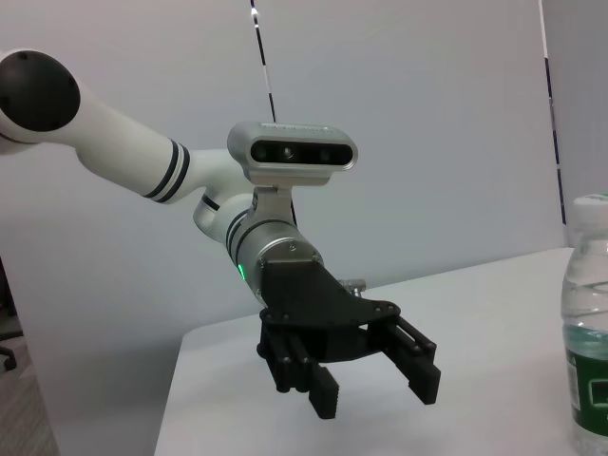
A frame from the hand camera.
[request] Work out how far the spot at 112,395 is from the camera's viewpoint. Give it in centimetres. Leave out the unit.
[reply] 85.6
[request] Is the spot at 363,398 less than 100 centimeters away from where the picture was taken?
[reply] yes
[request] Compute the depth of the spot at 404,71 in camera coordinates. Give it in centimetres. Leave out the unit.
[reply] 83.0
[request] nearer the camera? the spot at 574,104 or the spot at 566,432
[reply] spot at 566,432
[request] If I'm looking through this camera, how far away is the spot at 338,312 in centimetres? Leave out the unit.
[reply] 38.2
